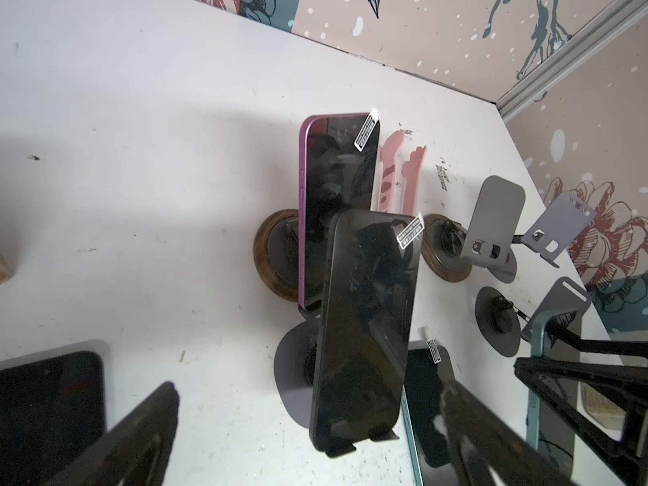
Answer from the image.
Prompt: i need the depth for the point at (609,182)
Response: About 0.554 m

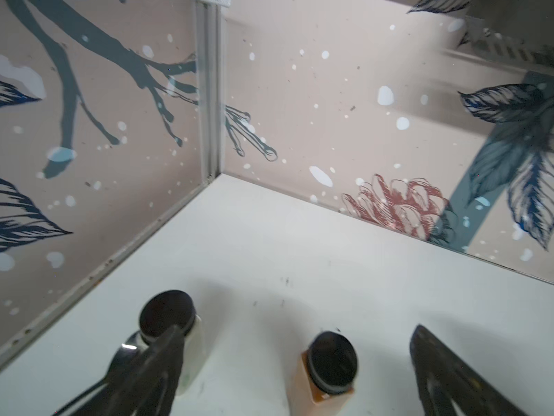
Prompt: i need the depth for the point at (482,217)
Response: About 0.470 m

